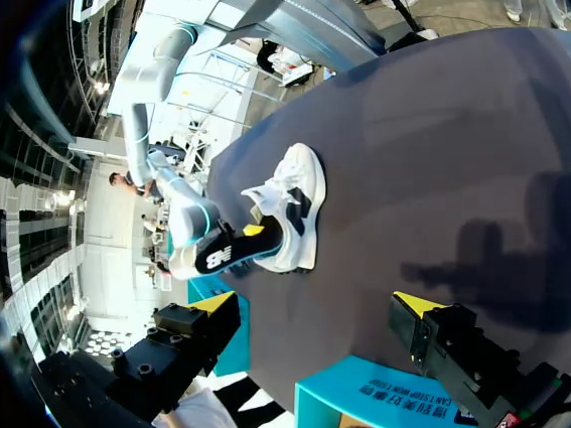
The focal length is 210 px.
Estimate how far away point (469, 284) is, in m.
0.23
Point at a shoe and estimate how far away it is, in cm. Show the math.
Pixel: (291, 197)
Edge pixels: (279, 163), (298, 267)
Size in the image = sqrt((298 - 279)^2 + (267 - 163)^2) = 106 px
True size ≈ 22.4 cm
Depth = focal length * true size / size in the image = 210 * 22.4 / 106 = 44.4 cm
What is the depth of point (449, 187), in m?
0.27
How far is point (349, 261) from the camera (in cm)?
38.9
